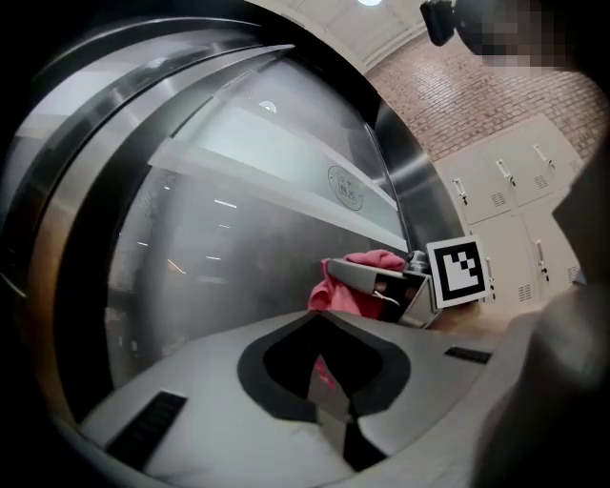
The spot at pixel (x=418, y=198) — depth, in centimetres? approx. 57.4 centimetres
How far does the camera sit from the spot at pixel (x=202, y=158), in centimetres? approx. 14.7 centimetres
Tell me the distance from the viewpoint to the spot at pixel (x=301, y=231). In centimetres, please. approx. 22.0 centimetres
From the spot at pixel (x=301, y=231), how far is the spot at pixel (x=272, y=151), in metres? approx. 0.153 metres
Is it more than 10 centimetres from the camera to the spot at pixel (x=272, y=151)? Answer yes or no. yes
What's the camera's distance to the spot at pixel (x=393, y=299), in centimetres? approx. 14.8 centimetres
